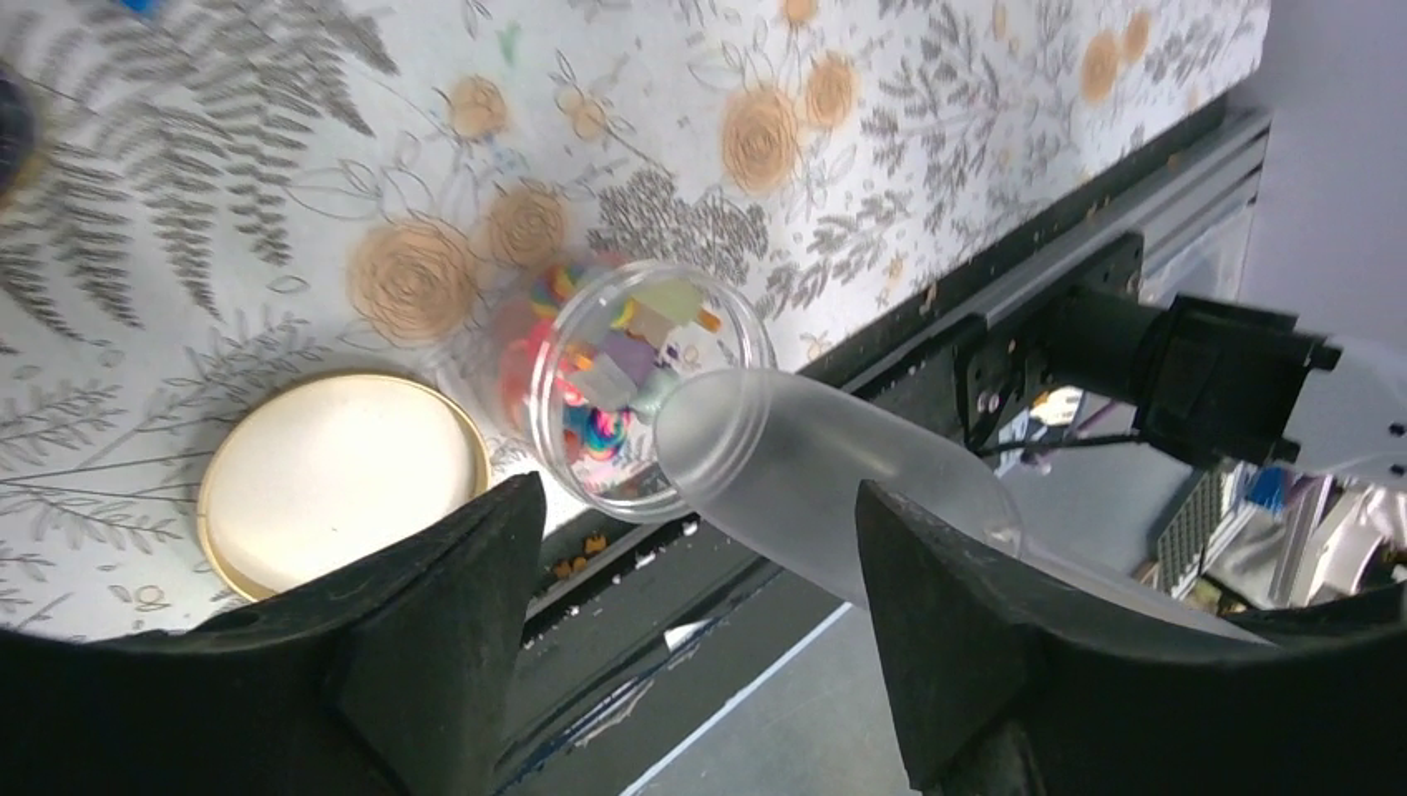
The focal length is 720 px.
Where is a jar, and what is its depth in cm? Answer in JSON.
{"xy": [603, 330], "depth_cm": 22.2}
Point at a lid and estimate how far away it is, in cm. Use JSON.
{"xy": [354, 460], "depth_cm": 23.0}
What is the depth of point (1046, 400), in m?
0.492
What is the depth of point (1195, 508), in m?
0.752
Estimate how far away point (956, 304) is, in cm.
43.6
